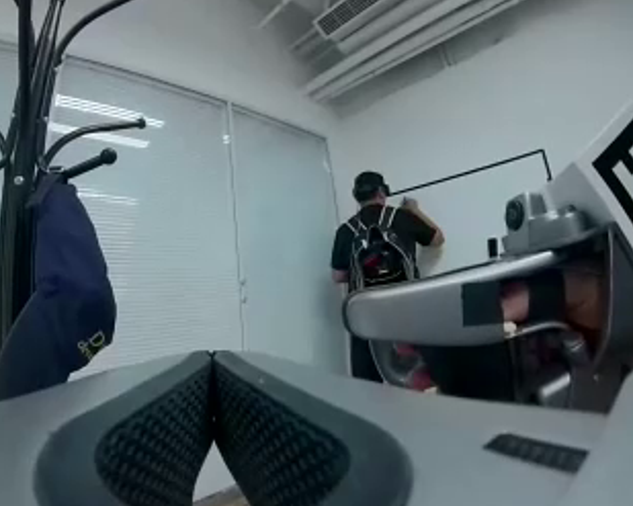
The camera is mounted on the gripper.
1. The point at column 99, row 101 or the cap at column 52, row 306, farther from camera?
The point at column 99, row 101.
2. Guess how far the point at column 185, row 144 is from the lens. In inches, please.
Approx. 61.9in.
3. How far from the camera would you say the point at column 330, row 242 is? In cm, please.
Approx. 254.6cm.
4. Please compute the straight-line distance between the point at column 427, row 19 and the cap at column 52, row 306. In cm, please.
Approx. 254.4cm.
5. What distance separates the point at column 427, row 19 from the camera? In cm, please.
Approx. 184.7cm.
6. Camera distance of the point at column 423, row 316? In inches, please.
Approx. 6.1in.
